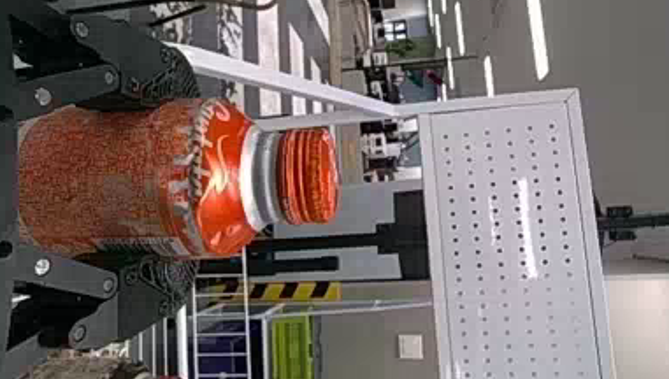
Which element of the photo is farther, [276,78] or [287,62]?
[287,62]

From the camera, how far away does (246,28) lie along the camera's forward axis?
3.079 meters

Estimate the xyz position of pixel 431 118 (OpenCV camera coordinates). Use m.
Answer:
(0.121, -0.089, 0.474)

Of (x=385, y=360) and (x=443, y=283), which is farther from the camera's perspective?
(x=385, y=360)

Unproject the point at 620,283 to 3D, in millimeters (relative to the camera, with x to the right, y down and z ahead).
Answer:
(1412, 463, 1864)

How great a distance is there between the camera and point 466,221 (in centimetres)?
45.9

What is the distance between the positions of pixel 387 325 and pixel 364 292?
0.721 feet

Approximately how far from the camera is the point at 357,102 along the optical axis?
16.97 inches

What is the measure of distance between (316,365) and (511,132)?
1842 millimetres

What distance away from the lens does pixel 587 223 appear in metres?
0.435

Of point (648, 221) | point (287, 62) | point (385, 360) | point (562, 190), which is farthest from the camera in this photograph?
point (287, 62)

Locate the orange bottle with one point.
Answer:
(218, 178)

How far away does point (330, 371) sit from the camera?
6.936ft

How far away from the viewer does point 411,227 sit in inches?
53.65

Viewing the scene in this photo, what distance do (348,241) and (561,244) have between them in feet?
3.189

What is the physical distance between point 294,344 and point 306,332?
3.65 inches

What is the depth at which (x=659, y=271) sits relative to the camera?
1.899 m

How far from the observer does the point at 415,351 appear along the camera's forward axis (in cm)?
201.8
